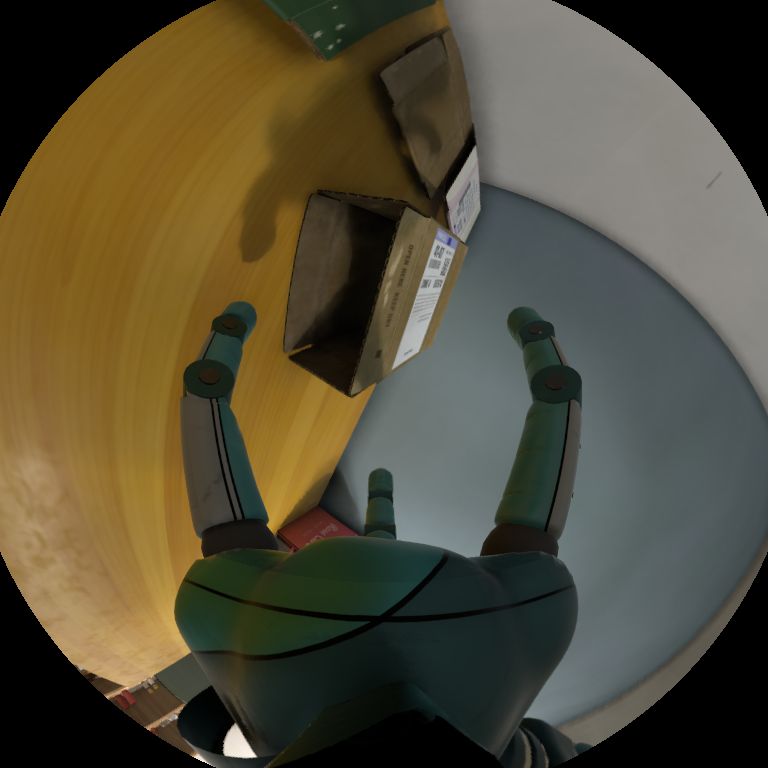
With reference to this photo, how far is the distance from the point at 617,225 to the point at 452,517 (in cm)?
66.6

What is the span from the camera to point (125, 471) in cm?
10.0

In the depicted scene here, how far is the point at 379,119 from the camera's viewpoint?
133 millimetres

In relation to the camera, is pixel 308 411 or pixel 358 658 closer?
pixel 358 658

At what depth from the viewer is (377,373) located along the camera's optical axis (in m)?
0.205

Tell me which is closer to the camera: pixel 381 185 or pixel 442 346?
pixel 381 185

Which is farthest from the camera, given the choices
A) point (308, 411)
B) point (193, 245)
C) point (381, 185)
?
point (308, 411)

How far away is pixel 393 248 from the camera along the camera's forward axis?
0.131m

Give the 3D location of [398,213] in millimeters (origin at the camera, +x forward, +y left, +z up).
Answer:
(167, -11, 134)

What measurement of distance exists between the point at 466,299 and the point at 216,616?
1.570 ft

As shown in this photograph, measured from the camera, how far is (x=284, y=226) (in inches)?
5.56

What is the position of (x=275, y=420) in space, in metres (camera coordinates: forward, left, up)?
(0.245, 0.113, -0.038)

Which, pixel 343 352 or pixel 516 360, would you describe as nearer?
pixel 343 352

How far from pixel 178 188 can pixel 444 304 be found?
0.900ft

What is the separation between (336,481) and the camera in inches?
20.03

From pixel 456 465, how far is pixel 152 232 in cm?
48.6

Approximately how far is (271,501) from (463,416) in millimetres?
341

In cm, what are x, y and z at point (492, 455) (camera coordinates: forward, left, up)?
(40.6, -19.2, -12.6)

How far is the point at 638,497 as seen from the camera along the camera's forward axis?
289 mm

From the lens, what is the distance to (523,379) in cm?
39.0

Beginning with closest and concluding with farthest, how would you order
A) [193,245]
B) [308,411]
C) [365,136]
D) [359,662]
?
[359,662]
[193,245]
[365,136]
[308,411]

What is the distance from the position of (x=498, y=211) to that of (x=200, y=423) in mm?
573

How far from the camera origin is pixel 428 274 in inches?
7.58
